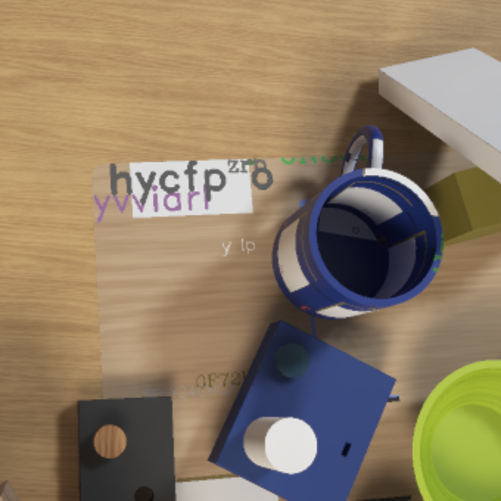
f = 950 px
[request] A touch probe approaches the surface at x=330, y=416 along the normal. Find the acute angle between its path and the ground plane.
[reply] 90°
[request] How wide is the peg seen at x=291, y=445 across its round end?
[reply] 3.1 cm
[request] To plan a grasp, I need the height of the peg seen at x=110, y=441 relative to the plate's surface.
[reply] 1.1 cm
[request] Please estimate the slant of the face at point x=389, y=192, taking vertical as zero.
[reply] 0°
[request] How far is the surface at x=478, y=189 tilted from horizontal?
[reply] 0°
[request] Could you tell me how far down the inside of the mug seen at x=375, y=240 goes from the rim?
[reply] 9.6 cm
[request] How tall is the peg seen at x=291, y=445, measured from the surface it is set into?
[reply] 6.1 cm
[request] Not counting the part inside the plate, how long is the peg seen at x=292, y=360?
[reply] 0.6 cm
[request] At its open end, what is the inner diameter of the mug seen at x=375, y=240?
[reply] 7.7 cm
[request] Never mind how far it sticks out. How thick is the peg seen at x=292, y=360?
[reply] 2.2 cm
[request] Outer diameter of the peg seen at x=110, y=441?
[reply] 2.1 cm
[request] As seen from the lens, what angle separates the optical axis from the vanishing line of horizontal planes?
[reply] 75°
